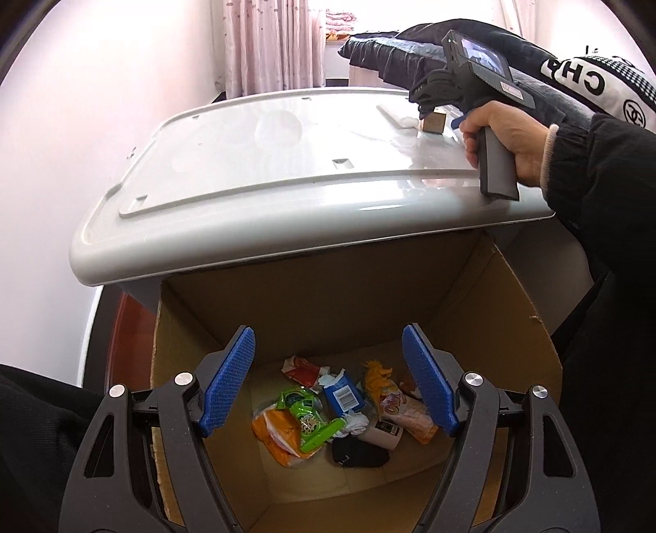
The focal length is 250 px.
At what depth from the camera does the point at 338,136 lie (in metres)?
0.293

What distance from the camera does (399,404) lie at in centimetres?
36.8

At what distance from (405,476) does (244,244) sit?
1.493 feet

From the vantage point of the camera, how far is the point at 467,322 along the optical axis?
1.021 ft

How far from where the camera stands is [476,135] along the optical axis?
19.2 centimetres

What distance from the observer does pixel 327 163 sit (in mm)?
244

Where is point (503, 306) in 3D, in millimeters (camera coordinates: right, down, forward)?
(200, 45, 236)

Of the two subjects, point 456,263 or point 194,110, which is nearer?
point 456,263

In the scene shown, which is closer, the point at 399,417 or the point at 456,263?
the point at 456,263

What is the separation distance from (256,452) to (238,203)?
393 mm

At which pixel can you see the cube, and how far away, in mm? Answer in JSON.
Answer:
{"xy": [434, 122], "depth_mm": 312}

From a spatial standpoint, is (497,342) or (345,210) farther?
(497,342)

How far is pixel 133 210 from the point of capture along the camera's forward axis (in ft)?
0.655

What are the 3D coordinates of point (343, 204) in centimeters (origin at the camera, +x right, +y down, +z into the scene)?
(1.1, -4.8, 19.2)

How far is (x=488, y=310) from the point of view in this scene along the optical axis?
0.867ft

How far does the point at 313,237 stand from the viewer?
185 millimetres

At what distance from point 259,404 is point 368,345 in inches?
9.24

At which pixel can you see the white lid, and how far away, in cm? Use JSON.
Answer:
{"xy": [254, 172], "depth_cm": 23.5}

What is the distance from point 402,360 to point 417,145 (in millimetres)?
377

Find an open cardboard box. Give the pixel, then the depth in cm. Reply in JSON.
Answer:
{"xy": [509, 311], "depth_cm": 22.7}
